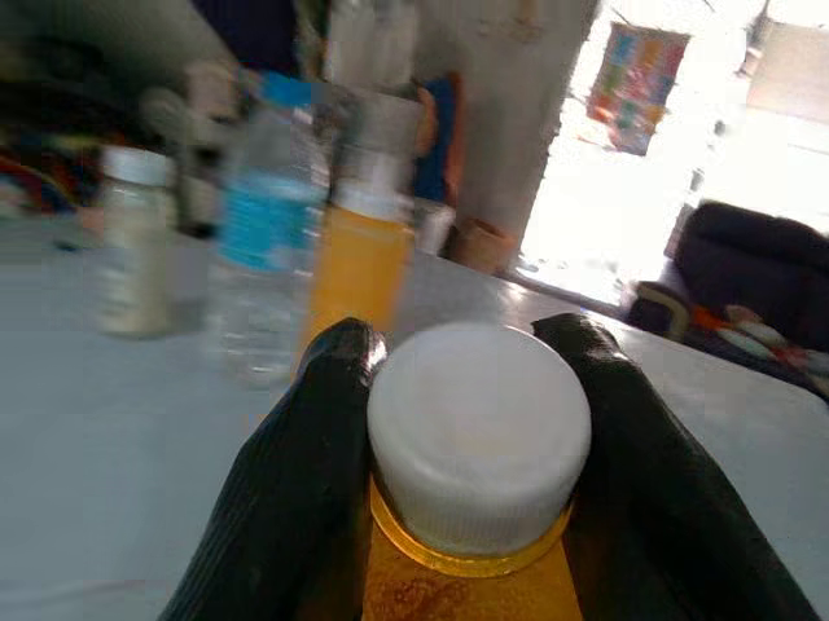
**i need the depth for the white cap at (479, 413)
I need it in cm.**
Around 6.4 centimeters.

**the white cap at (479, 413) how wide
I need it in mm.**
Around 26 millimeters.

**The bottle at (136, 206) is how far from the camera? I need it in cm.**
Around 34.4 centimeters.

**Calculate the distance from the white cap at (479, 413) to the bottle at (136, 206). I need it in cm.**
Around 34.8 centimeters.

